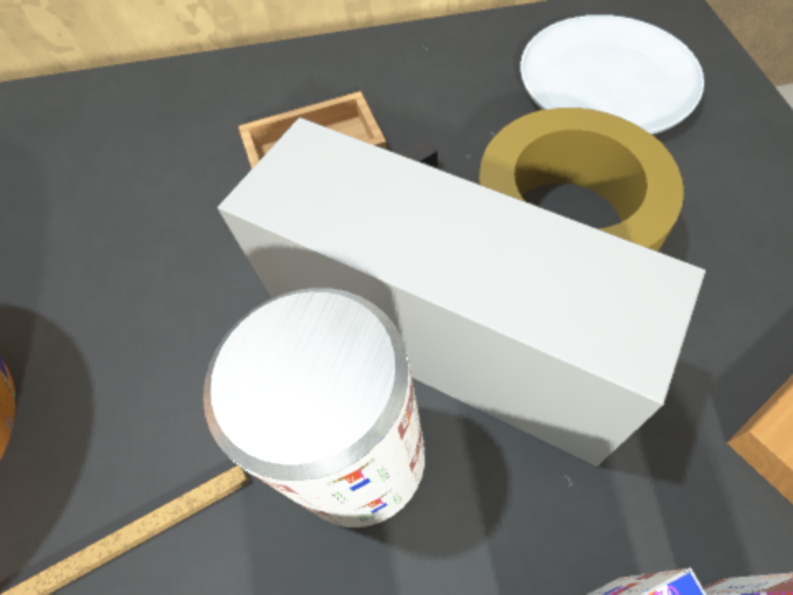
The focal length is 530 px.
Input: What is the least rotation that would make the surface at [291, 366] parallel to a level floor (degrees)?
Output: 0
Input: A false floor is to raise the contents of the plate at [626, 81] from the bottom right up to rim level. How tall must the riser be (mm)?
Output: 12
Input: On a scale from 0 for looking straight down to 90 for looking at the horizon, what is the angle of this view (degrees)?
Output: 30
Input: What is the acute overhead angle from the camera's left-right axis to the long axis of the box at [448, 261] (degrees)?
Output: 30
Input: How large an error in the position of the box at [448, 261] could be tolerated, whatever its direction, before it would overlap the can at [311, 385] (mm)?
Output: 18
